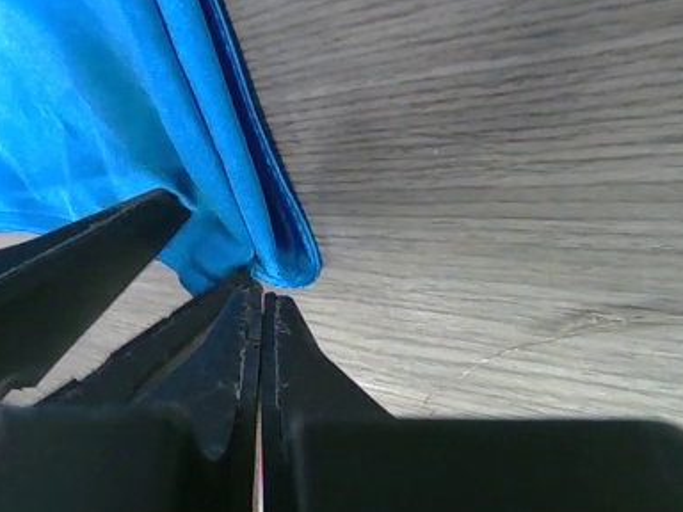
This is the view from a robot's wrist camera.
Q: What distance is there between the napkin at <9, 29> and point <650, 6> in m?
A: 0.170 m
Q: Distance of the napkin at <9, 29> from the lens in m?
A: 0.192 m
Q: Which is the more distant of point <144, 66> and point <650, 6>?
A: Point <144, 66>
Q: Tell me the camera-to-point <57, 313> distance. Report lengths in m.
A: 0.164 m
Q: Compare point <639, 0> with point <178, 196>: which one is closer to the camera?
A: Point <639, 0>
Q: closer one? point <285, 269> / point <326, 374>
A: Point <326, 374>
